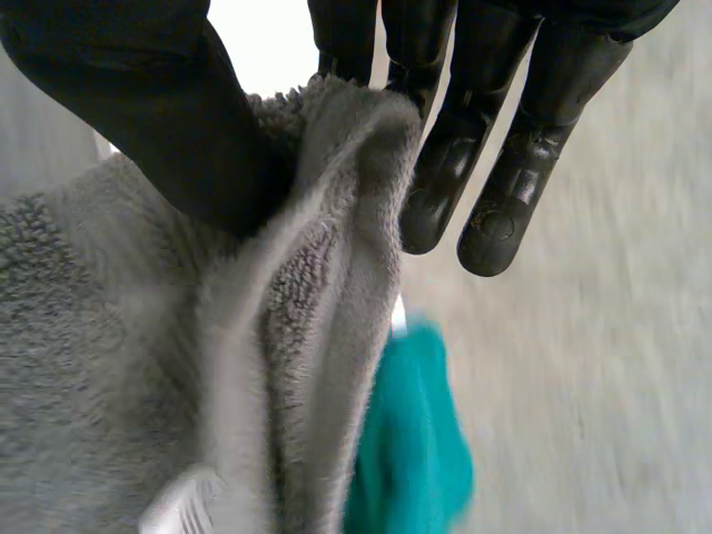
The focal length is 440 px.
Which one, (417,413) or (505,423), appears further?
(505,423)

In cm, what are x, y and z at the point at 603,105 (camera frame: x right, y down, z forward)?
(31.1, -19.6, 53.7)

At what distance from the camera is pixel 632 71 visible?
20.51 inches

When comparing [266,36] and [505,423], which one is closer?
[266,36]

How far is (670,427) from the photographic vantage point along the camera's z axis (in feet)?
1.777

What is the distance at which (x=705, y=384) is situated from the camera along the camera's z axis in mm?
521

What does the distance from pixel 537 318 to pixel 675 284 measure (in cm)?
16.3

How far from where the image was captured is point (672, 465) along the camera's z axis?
544mm

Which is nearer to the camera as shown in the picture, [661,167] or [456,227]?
[661,167]

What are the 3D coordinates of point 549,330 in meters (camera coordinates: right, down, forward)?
(0.267, 0.092, 0.592)

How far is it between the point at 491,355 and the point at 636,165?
1.012ft

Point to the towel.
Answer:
[111, 334]

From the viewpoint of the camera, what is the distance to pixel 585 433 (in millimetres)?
584

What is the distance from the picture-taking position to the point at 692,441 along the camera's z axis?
533mm

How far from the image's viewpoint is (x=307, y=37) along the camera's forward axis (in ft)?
1.858

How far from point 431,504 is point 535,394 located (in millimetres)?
438

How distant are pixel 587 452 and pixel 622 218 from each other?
31.4 centimetres

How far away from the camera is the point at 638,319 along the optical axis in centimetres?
54.5
